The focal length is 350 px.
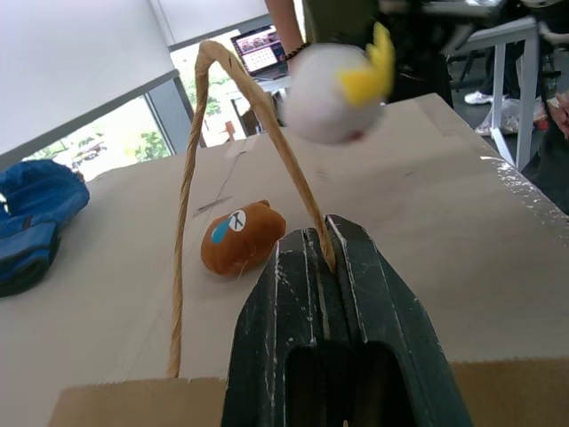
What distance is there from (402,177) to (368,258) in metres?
0.379

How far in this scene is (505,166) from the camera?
1.270ft

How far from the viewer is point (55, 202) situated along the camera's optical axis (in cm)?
59.5

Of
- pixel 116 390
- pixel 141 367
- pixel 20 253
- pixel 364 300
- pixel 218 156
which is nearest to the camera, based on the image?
pixel 364 300

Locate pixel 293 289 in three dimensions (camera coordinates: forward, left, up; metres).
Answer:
(0.065, -0.002, -0.014)

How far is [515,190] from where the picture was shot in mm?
345

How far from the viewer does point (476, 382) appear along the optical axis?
7.2 cm

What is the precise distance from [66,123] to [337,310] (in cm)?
113.8

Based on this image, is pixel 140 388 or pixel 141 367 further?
pixel 141 367

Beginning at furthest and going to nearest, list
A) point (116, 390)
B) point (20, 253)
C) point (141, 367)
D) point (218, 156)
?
1. point (218, 156)
2. point (20, 253)
3. point (141, 367)
4. point (116, 390)

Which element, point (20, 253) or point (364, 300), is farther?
point (20, 253)

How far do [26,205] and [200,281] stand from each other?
1.439 ft

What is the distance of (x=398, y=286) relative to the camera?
6.6cm

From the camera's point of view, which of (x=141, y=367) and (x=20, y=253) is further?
(x=20, y=253)

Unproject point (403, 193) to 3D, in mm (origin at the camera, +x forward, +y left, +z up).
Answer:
(394, -132, 23)

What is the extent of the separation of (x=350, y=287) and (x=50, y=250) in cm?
52.1

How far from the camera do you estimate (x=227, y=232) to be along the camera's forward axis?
1.131 ft

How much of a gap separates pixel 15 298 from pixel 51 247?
74mm

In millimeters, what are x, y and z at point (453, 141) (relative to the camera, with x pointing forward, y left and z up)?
(469, -226, 97)

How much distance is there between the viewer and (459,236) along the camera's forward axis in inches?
12.24

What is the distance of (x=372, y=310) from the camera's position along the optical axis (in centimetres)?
6.0

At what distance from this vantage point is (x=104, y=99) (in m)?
1.131

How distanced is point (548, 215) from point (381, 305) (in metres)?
0.322
